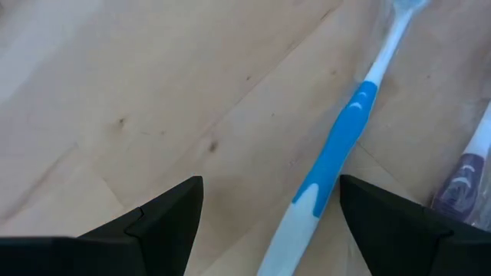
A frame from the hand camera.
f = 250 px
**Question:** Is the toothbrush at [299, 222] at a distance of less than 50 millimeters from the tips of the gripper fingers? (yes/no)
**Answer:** Yes

